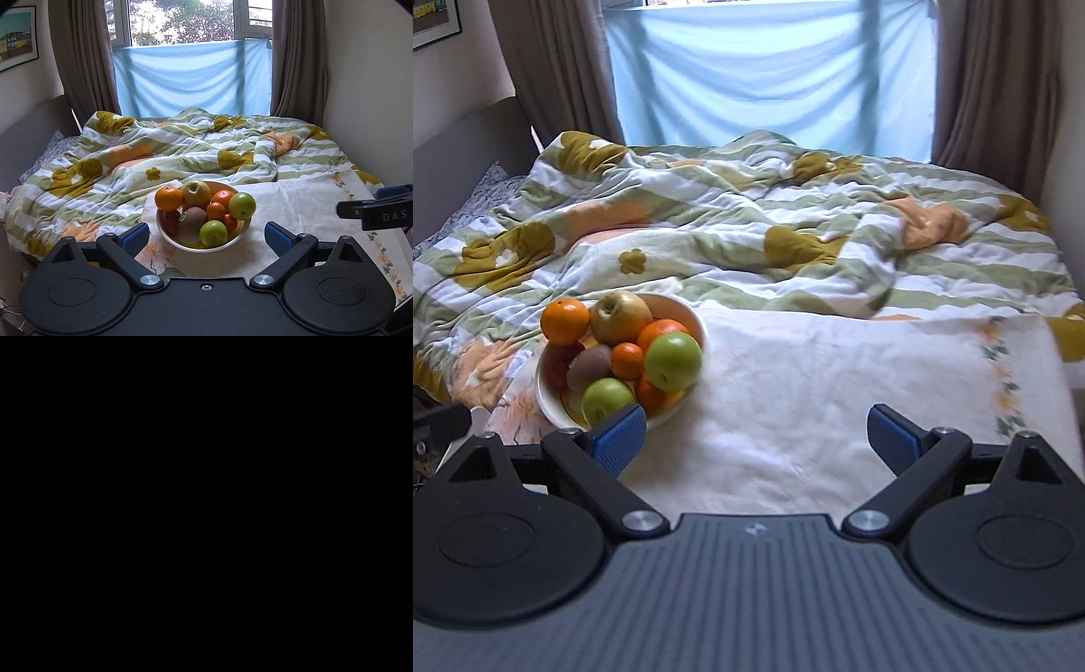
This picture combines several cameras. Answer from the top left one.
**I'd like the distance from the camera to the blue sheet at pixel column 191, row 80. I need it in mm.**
1390 millimeters, roughly.

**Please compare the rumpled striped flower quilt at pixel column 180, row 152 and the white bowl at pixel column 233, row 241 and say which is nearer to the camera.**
The white bowl, I think.

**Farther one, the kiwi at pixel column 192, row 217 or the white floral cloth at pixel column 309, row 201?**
My answer is the white floral cloth.

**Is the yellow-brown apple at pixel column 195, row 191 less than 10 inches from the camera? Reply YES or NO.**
NO.

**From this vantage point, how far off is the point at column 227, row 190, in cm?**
Around 41.4 centimeters.

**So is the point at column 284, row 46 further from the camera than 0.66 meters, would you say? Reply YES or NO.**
YES.

